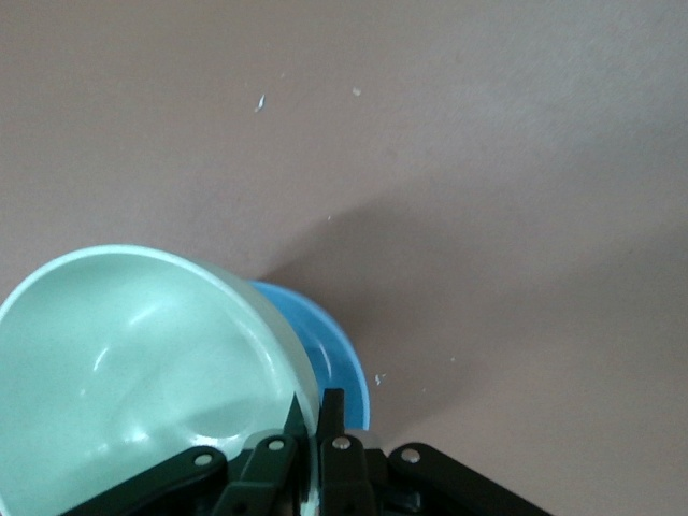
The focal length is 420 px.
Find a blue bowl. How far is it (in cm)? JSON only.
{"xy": [335, 362], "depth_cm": 23.4}
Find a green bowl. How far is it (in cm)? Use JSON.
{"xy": [142, 354], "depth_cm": 20.0}
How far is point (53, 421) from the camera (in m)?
0.177
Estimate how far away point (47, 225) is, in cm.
27.6
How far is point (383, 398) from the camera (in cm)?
25.8
